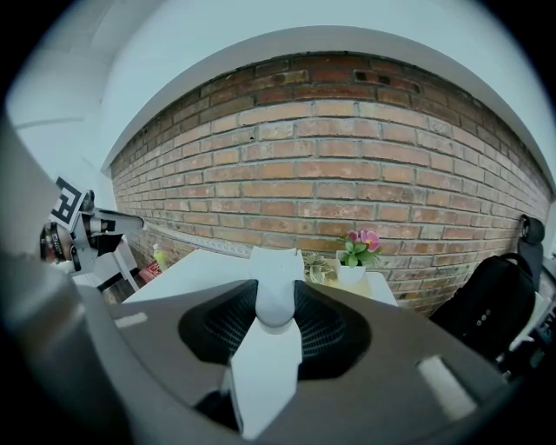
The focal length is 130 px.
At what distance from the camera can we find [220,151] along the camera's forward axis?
41.0 cm

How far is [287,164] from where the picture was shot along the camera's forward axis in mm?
367

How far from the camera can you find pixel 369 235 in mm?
267

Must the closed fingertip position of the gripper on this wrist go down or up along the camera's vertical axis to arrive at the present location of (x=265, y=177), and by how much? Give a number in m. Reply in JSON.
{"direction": "up", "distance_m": 0.178}

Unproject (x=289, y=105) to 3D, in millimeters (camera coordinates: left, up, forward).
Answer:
(-30, 324, 311)

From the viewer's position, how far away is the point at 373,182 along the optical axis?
0.317 metres

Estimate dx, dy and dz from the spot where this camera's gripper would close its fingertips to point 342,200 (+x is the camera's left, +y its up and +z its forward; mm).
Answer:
(-191, 104, 251)

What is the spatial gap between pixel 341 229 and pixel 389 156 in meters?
0.253

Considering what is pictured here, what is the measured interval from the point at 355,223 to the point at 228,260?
19.00 inches

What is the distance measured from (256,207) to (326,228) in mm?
234

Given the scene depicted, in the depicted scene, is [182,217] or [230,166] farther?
[182,217]

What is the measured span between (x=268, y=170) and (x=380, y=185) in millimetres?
329

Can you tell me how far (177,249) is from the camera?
2.157ft

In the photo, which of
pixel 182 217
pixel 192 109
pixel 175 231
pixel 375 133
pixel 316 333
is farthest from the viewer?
pixel 175 231

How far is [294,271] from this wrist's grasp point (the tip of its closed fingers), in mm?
22

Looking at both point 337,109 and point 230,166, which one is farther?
point 230,166

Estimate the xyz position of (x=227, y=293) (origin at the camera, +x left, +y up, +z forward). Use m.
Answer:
(0.032, -0.046, 0.071)

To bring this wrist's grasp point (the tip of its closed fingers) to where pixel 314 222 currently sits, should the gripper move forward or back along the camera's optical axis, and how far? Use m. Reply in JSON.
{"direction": "forward", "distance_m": 0.290}

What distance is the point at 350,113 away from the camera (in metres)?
0.276

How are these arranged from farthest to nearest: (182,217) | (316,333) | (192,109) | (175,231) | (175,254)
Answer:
(175,254) > (175,231) > (182,217) > (192,109) > (316,333)

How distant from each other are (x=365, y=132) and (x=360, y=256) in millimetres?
324

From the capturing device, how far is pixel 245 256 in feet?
1.683

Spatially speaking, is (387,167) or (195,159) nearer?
(387,167)

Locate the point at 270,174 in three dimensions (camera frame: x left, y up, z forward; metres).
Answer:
(0.026, 0.133, 0.388)

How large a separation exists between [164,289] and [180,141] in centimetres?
58.5

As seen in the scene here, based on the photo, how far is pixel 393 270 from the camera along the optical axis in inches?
14.39

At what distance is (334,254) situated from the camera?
40.9 cm
